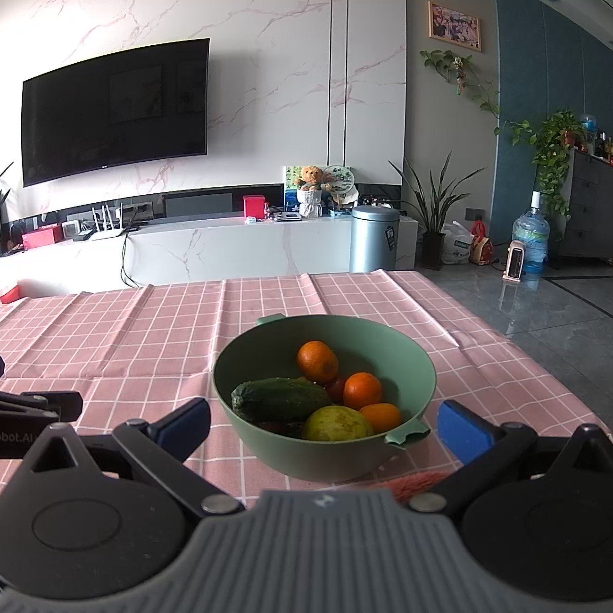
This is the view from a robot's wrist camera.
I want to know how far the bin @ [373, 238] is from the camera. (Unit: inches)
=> 67.6 in
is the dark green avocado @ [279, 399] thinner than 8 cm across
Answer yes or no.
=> Yes
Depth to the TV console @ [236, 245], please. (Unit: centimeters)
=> 181.7 cm
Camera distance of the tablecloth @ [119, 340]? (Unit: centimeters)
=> 48.6 cm
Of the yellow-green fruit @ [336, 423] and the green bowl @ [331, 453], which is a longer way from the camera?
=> The yellow-green fruit
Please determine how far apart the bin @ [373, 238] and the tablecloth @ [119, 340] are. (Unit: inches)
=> 55.8 in
